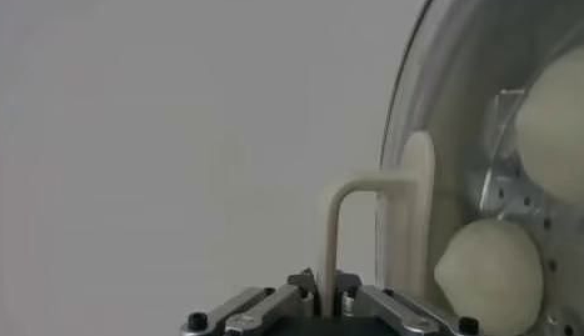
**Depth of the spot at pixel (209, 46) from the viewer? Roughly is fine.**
48 cm.

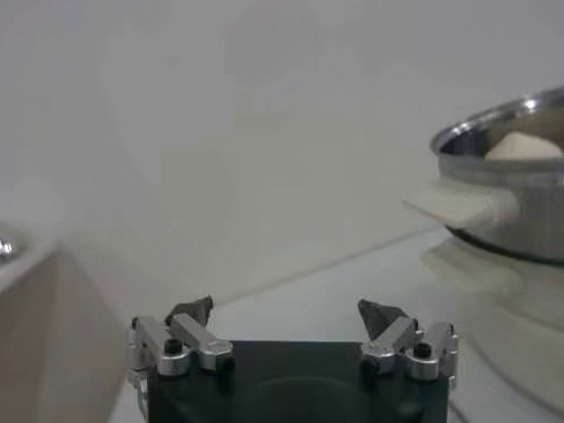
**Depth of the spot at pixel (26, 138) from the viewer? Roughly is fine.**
56 cm.

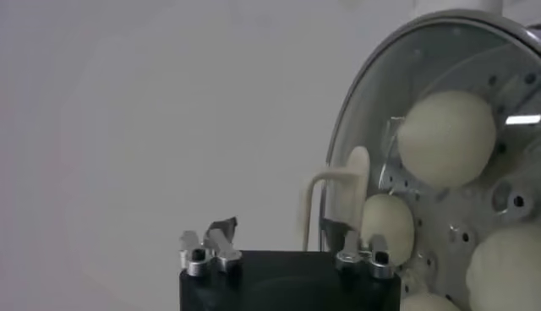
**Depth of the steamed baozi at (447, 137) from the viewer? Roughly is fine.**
26 cm.

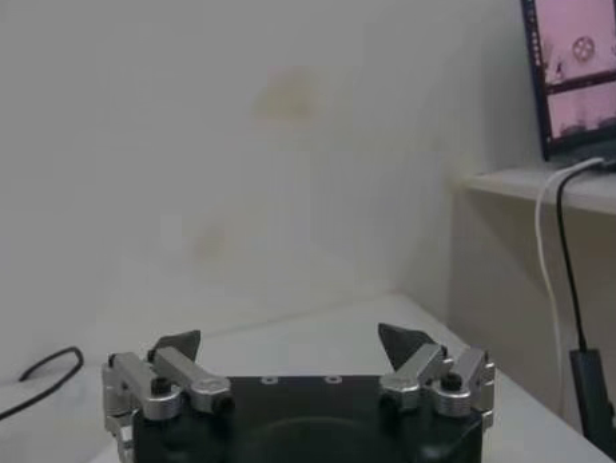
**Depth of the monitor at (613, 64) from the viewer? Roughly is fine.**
62 cm.

